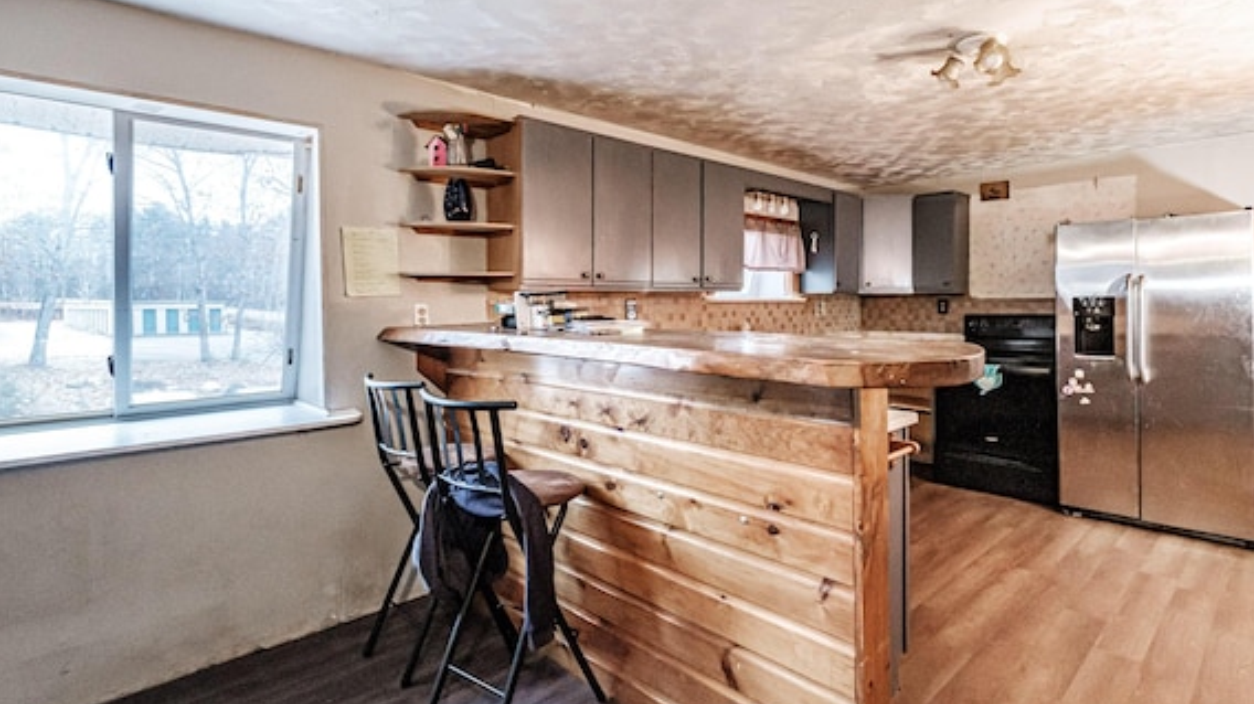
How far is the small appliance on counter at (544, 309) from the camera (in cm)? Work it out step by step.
Endpoints: (513, 308), (575, 308)
Physical size ≈ 25.9 cm
Apparent size = 575 - 513 = 62 px
Focal length ≈ 630 px
Distance from the camera = focal length · physical size / apparent size = 630 · 25.9 / 62 = 263.2 cm
